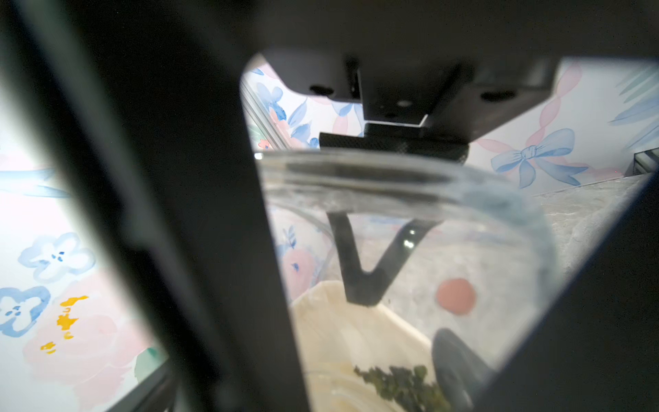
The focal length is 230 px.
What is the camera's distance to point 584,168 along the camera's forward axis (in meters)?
0.483

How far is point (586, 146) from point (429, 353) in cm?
50.3

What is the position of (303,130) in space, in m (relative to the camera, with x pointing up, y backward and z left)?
(0.217, -0.673, 0.061)

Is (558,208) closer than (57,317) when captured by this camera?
No

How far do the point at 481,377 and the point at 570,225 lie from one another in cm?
53.6

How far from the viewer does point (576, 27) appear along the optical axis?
0.030 meters

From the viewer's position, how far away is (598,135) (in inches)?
17.41

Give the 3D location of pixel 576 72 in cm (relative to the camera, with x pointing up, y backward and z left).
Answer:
(22.7, -40.4, -44.1)

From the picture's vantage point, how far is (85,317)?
0.355 meters

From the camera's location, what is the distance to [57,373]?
323mm

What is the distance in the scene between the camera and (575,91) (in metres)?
0.417

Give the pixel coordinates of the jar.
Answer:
[464,214]

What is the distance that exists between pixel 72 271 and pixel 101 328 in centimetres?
9.4

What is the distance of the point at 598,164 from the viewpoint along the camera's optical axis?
1.545 ft

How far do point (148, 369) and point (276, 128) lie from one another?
591 mm

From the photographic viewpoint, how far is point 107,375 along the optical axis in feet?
1.175

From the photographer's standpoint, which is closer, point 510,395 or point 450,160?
point 510,395

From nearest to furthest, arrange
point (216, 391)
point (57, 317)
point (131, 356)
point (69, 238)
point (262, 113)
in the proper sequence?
1. point (216, 391)
2. point (57, 317)
3. point (69, 238)
4. point (131, 356)
5. point (262, 113)
